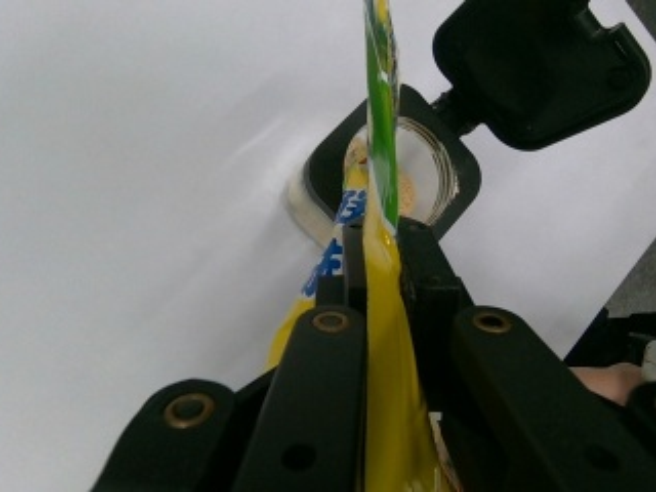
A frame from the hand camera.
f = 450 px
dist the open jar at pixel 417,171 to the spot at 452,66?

5.2cm

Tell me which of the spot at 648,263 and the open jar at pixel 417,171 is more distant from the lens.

The spot at 648,263

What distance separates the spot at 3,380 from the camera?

23.8cm

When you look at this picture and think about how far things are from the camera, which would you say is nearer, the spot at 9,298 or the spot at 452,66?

The spot at 452,66

